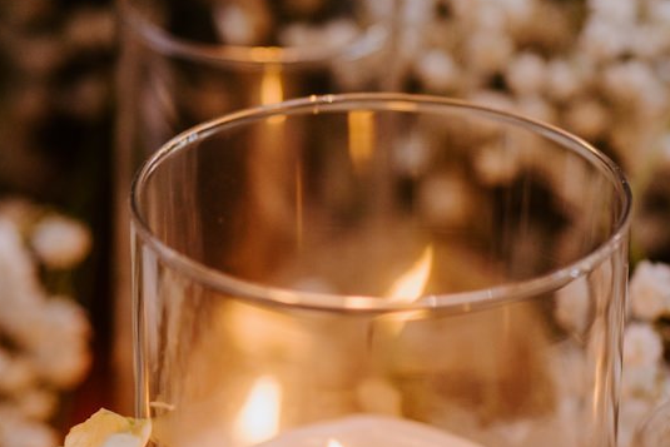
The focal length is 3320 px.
> From the camera, how far is the spot at [366, 58] in millimeters?
approx. 763 mm
> Along the viewing direction, how far away is the glass rim at [387, 302] in millimeters?
approx. 568 mm
> please estimate depth for the spot at [491, 445]
Give it in millimeters.
approx. 650 mm
> The spot at [159, 362] or the spot at [521, 14]: which one is farther away from the camera?
the spot at [521, 14]
